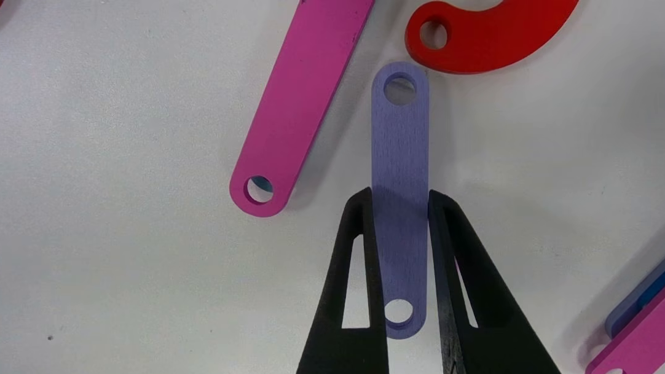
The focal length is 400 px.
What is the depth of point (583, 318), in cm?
15.5
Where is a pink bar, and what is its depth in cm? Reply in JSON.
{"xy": [302, 104], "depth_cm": 12.6}
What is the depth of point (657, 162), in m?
0.139
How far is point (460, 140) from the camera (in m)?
0.137
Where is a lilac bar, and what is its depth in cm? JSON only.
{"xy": [399, 159], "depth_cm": 11.8}
